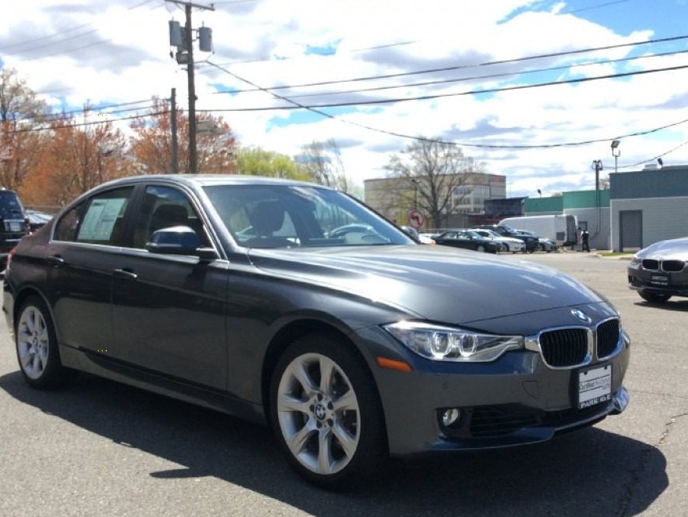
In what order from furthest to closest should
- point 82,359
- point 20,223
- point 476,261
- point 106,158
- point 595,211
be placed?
point 595,211 > point 106,158 > point 20,223 > point 82,359 > point 476,261

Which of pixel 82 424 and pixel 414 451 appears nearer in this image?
pixel 414 451

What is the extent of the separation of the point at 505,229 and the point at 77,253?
52987mm

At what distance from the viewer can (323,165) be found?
2965 inches

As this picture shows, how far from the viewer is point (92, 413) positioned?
5.22 m

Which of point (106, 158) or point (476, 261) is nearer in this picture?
point (476, 261)

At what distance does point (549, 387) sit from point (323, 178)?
7181 centimetres

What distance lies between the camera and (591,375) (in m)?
3.77

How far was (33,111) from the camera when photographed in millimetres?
60299

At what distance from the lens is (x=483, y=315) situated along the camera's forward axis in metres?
3.55

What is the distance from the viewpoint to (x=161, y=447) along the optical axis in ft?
14.7

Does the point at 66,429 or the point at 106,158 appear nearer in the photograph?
the point at 66,429

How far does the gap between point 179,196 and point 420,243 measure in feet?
5.43

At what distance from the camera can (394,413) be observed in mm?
3461

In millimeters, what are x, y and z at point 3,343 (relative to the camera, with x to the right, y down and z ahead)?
(-3552, 883, 7961)

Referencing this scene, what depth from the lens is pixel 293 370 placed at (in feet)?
12.6

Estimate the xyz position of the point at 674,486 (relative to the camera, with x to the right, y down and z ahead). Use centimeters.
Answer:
(163, 113, 378)

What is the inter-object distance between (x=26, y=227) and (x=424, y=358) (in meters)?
14.0

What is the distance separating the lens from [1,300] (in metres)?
11.4

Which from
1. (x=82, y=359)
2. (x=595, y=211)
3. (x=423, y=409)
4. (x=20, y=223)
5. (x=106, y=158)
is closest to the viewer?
(x=423, y=409)

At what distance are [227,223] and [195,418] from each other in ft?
4.64

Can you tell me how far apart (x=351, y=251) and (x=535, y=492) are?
5.44ft

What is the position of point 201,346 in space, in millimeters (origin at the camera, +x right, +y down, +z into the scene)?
(-811, 500, 4354)
